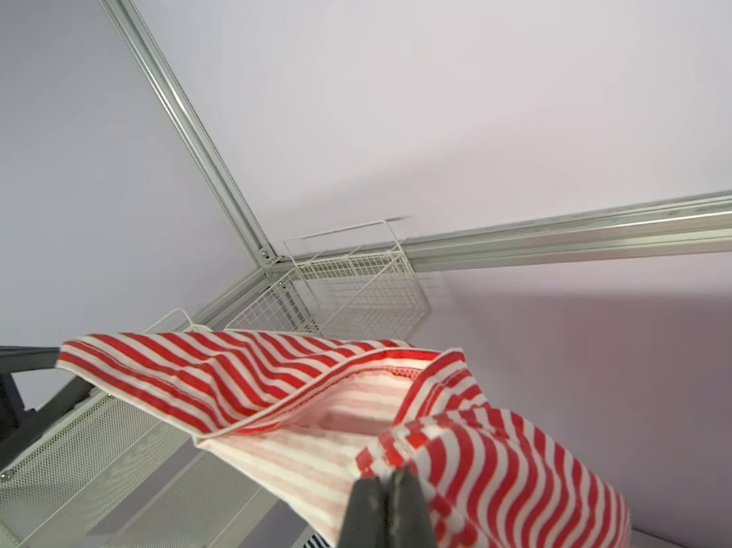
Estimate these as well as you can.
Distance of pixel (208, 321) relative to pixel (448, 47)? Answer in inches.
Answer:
Approx. 22.3 in.
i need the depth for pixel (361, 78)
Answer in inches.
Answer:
Approx. 18.9 in.
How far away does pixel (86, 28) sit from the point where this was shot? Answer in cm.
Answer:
Approx. 67.3 cm.
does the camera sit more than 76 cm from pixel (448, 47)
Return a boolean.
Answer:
False
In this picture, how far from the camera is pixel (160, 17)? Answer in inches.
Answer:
Approx. 26.1 in.
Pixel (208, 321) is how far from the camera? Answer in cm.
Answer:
Approx. 77.4 cm.
